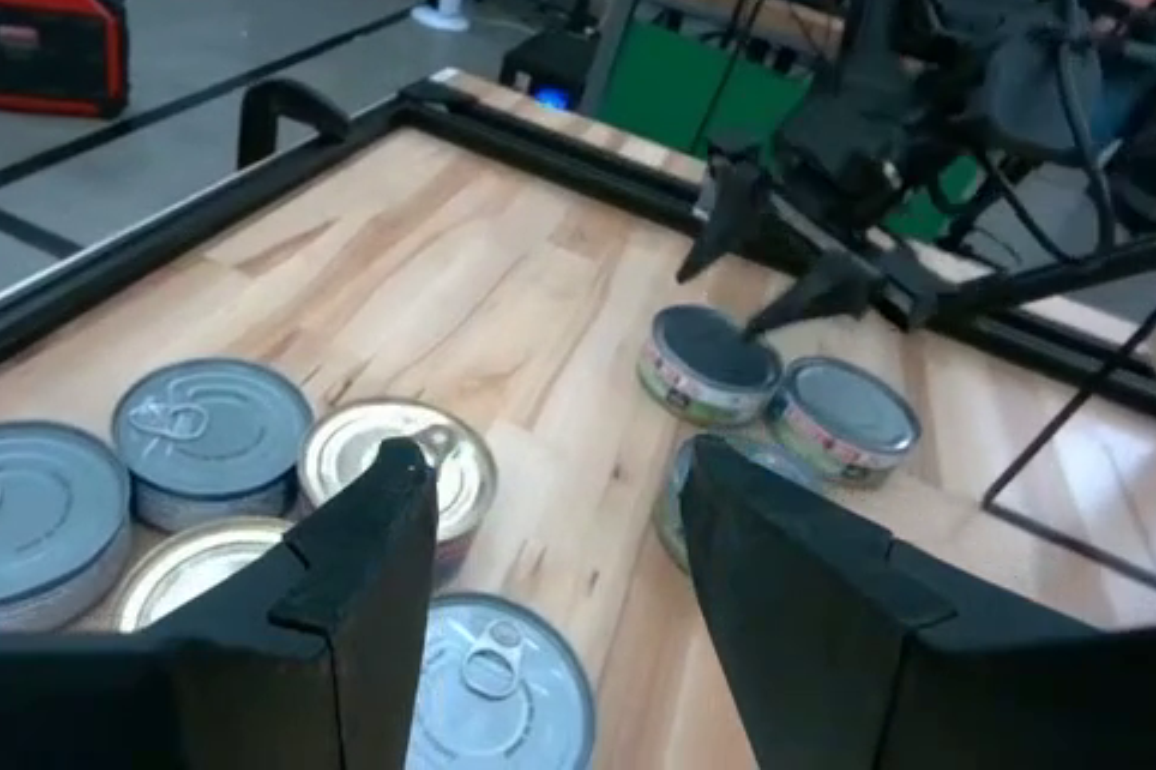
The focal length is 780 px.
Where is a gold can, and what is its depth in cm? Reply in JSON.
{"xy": [202, 555], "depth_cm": 28.4}
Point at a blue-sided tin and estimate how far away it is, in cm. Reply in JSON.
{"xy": [1, 514], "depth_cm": 28.9}
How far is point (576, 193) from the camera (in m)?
0.705
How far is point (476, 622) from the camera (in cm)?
29.9
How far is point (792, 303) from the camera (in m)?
0.474
